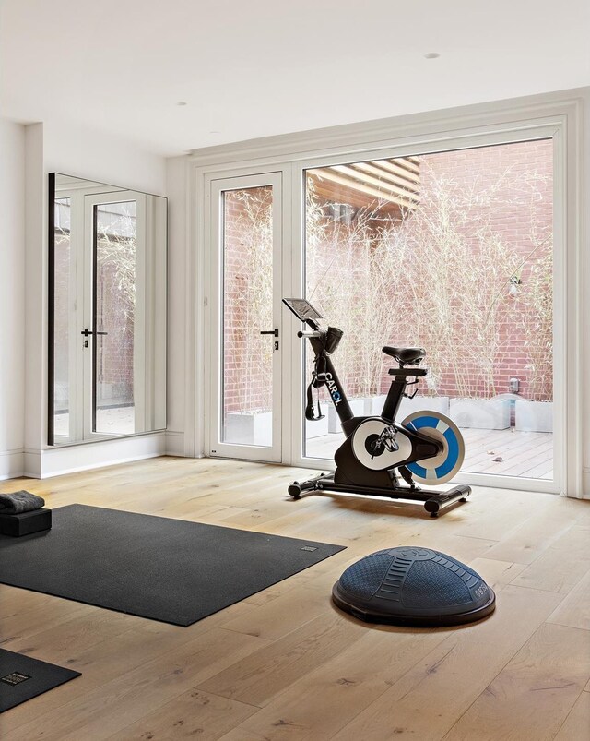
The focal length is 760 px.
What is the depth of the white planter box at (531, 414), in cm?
500.0
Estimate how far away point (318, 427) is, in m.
5.848
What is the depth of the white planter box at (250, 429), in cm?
615.6
